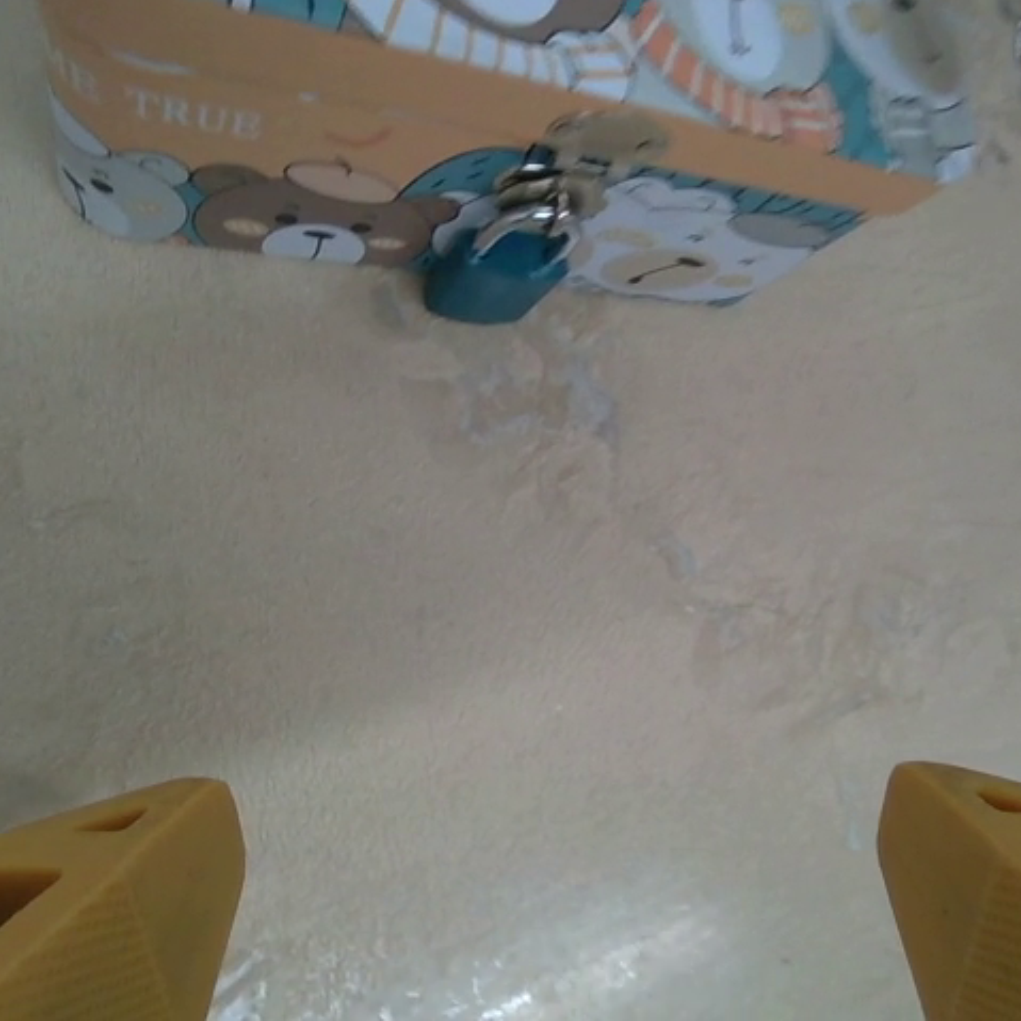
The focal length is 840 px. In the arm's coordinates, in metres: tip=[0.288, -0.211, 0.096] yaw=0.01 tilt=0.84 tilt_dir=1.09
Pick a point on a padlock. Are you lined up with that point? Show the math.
Padlock: pixel (497, 280)
Where the gripper would land if lowered straight down: (365, 778)
Offset right in the picture ≈ 0.015 m
Offset up in the picture ≈ 0.101 m
Picture right, in the arm's axes = (cos(yaw), sin(yaw)) = (cos(0.01), sin(0.01)) = (1.000, 0.010)
Picture up, in the arm's axes = (-sin(yaw), cos(yaw)) = (-0.010, 1.000)
Move = offset right * picture right + offset up * picture up = 0.015 * (1.000, 0.010) + 0.101 * (-0.010, 1.000) = (0.014, 0.101) m
Goal = tip + move = (0.288, -0.211) + (0.014, 0.101) = (0.302, -0.110) m
Distance to move = sqrt(0.014^2 + 0.101^2) = 0.102 m
Lined up (within 0.02 m)? 0.102 >= 0.02, so no
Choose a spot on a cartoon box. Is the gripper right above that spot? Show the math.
Cartoon box: pixel (299, 105)
Where the gripper would land if lowered straight down: (365, 778)
Offset right in the picture ≈ -0.032 m
Offset up in the picture ≈ 0.101 m
Picture right, in the arm's axes = (cos(yaw), sin(yaw)) = (cos(0.01), sin(0.01)) = (1.000, 0.010)
Picture up, in the arm's axes = (-sin(yaw), cos(yaw)) = (-0.010, 1.000)
Move = offset right * picture right + offset up * picture up = -0.032 * (1.000, 0.010) + 0.101 * (-0.010, 1.000) = (-0.033, 0.101) m
Goal = tip + move = (0.288, -0.211) + (-0.033, 0.101) = (0.255, -0.110) m
Distance to move = sqrt((-0.033)^2 + 0.101^2) = 0.106 m
Lined up (within 0.02 m)? 0.106 >= 0.02, so no
